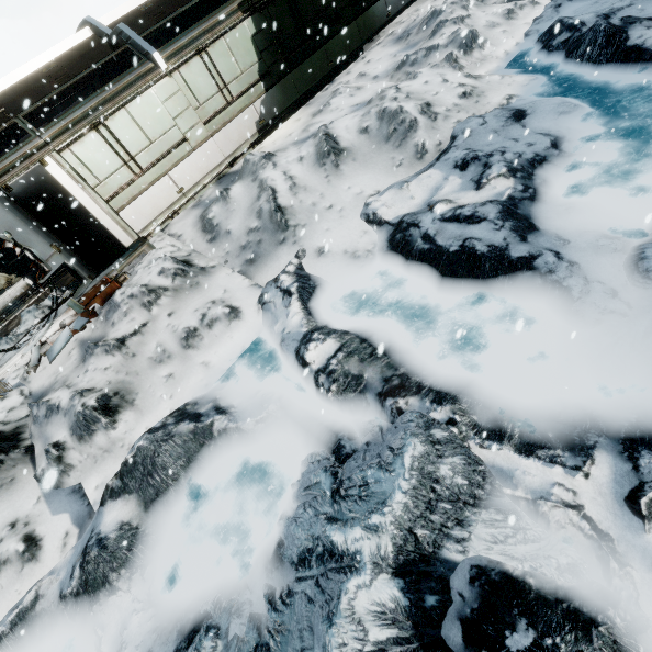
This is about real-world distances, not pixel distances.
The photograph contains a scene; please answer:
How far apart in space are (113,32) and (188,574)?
43.1 feet

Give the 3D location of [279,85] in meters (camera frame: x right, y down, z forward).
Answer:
(-1.54, -7.88, 11.43)

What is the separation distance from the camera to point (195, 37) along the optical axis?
9.87m

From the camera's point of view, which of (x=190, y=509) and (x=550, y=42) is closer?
(x=190, y=509)

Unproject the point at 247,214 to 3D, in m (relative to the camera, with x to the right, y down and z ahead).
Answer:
(-1.96, -2.76, 8.66)

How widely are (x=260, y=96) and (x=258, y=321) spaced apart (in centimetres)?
838

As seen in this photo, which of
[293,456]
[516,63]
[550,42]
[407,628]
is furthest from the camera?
[516,63]

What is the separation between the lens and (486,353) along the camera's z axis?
477cm

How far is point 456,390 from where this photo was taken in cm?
435

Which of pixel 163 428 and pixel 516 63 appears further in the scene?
pixel 516 63

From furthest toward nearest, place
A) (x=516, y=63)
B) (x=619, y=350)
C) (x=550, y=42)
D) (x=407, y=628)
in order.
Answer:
(x=516, y=63) > (x=550, y=42) > (x=619, y=350) > (x=407, y=628)

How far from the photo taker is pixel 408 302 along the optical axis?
5941 millimetres

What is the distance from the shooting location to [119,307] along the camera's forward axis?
746 cm

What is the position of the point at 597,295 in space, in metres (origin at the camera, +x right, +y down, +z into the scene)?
(3.30, -0.37, 4.38)

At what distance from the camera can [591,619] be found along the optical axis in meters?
2.68

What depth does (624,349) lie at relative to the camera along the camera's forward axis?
156 inches

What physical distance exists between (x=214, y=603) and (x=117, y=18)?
1516 cm

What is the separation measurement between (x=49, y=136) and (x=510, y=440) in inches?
454

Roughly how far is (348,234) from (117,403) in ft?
18.2

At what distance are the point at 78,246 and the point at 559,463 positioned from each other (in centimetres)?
1112

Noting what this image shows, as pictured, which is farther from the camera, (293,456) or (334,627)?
(293,456)

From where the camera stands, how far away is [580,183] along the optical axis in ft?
19.5

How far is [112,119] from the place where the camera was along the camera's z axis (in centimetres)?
878
